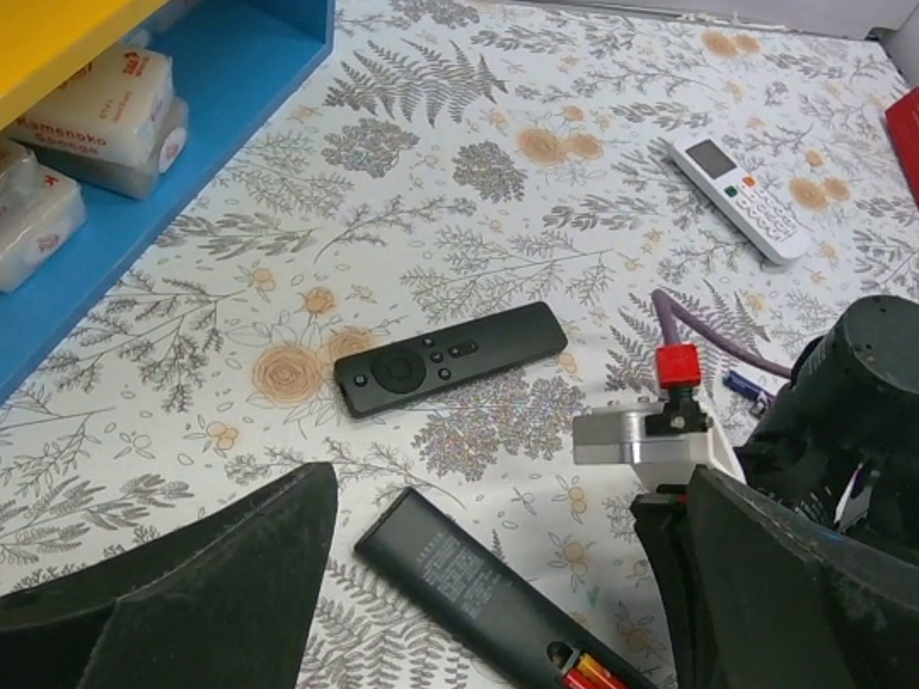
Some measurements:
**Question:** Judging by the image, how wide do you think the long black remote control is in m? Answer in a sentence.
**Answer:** It's about 0.038m across.

